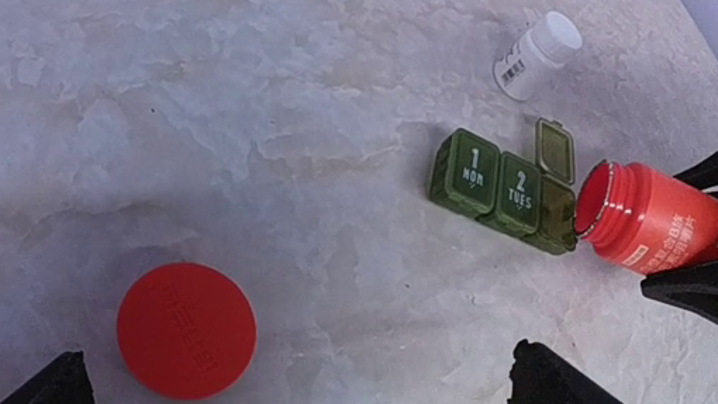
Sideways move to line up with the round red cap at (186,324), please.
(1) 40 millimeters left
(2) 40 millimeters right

1

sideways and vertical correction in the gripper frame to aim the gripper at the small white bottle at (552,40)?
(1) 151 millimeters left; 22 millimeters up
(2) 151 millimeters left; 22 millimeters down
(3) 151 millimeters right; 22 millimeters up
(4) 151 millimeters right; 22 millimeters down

3

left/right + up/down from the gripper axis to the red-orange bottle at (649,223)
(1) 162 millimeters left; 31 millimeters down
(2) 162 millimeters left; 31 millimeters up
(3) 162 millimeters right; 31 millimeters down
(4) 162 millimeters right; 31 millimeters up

3

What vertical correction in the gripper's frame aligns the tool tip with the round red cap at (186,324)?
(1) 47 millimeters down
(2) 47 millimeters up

1

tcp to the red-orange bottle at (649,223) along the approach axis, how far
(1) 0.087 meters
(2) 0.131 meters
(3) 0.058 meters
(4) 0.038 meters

1

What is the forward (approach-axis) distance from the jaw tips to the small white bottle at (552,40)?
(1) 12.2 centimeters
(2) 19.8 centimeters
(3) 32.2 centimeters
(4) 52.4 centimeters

2

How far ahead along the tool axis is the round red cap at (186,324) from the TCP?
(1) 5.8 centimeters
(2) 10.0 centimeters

1

